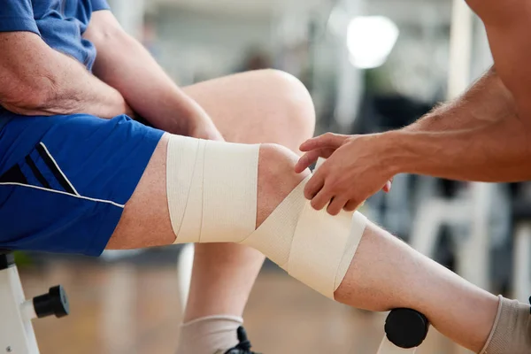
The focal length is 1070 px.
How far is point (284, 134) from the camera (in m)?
1.87
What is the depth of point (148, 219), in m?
1.60
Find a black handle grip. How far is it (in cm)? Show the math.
Pixel: (406, 327)
Endpoints: (385, 324), (427, 332)
Span in pixels = √((427 − 385)² + (332 − 324)²) = 43 px
Real span ≈ 6.2 cm
Depth = focal length × real span ÷ span in pixels = 1070 × 6.2 ÷ 43 = 154.3 cm
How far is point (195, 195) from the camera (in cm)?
159.4
